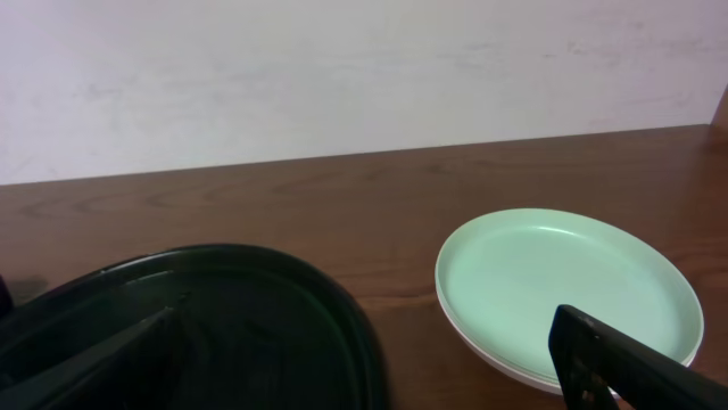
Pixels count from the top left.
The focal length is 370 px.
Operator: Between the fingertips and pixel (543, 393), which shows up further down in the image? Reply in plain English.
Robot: In the image, pixel (543, 393) appears further down.
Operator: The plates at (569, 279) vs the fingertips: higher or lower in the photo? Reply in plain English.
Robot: In the photo, the plates at (569, 279) appears higher than the fingertips.
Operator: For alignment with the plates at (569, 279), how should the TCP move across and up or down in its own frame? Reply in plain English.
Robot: In the gripper's frame, pointing the fingers straight at the plates at (569, 279) calls for a shift of 18.2 cm right and 12.3 cm down.
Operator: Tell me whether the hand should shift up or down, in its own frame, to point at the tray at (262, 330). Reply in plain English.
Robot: In the end effector's frame, the vertical direction toward the tray at (262, 330) is down.
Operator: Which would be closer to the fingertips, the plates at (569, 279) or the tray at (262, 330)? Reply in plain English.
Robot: Weighing the plates at (569, 279) against the tray at (262, 330), the one closer to the hand is the tray.
